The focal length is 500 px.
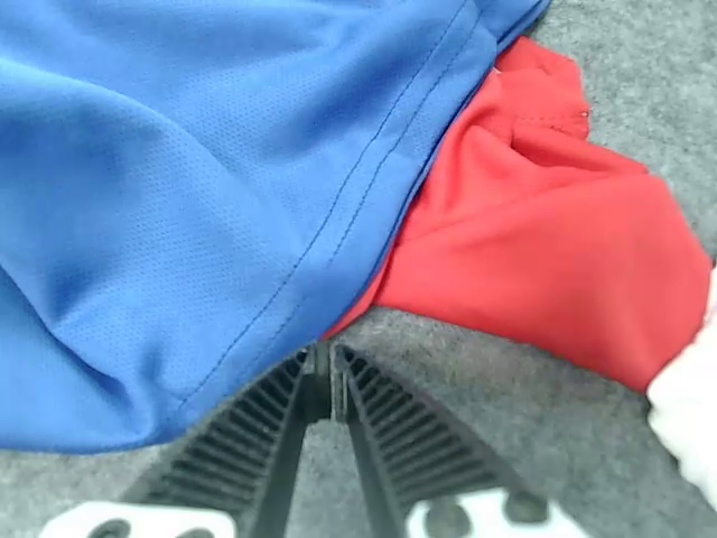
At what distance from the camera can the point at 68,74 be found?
13.6cm

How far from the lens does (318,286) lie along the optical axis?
0.425ft

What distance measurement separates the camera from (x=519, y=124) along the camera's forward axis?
0.16 metres

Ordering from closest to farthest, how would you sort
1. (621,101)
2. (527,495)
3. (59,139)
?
(527,495), (59,139), (621,101)

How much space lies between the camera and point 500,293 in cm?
13.8

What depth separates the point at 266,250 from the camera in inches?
5.18

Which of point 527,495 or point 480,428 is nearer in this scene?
point 527,495

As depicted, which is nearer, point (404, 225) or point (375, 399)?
point (375, 399)

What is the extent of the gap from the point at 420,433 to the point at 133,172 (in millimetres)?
98

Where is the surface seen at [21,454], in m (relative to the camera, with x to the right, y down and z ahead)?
(-0.090, 0.049, 0.136)

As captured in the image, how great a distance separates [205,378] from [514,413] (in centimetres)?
9.0

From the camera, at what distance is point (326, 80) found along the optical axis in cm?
15.1

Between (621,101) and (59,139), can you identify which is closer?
(59,139)

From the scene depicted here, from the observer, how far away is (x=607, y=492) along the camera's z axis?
14.9cm

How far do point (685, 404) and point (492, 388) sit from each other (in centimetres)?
5.1

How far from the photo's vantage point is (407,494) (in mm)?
77

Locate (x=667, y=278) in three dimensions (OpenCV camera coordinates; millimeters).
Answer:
(90, 2, 147)

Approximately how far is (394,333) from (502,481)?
3.10 inches

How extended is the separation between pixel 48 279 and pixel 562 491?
153 mm

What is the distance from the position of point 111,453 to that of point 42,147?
81mm

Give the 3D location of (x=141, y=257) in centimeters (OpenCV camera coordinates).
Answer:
(-5.7, -0.4, 13.5)

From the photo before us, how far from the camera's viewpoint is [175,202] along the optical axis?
0.438ft

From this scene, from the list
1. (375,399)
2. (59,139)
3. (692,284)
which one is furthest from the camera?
(692,284)
